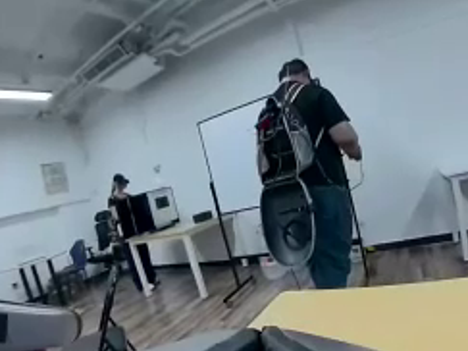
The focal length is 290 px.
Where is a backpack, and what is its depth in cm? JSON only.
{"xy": [286, 145], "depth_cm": 158.6}
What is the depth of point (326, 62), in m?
3.086
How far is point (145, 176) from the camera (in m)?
4.381
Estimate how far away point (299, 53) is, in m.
3.201
